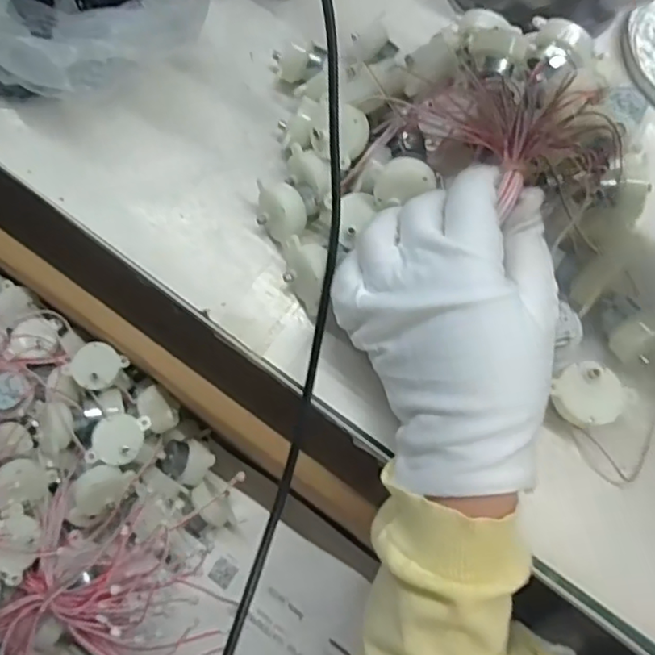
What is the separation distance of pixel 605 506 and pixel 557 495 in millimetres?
23

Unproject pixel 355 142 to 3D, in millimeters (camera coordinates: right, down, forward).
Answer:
(14, -104, 317)

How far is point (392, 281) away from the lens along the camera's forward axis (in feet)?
0.92

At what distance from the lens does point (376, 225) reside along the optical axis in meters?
0.29

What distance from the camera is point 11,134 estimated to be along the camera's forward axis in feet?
1.15

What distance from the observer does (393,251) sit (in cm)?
28.5

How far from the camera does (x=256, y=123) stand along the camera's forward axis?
36.3 cm

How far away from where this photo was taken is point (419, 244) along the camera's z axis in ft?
0.91

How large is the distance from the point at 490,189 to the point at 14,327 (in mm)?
355

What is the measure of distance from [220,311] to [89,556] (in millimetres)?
188

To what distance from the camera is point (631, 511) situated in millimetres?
327

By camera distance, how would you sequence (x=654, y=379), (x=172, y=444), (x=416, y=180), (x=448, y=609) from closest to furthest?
(x=448, y=609)
(x=416, y=180)
(x=654, y=379)
(x=172, y=444)

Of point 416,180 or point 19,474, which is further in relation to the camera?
point 19,474

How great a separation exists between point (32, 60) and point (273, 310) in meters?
0.19

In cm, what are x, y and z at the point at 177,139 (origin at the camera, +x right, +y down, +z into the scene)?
(-9.7, -12.2, 36.2)

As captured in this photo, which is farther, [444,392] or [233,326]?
[233,326]

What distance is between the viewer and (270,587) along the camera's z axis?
440 mm

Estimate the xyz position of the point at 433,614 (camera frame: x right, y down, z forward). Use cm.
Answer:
(4.3, 11.6, 27.2)

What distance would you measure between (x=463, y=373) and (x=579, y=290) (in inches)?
4.62

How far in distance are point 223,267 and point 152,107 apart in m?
0.12

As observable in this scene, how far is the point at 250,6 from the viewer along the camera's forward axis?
382 mm

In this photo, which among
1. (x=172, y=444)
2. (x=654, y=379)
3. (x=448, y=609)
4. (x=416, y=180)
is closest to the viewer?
(x=448, y=609)

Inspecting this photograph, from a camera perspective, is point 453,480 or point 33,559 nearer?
point 453,480
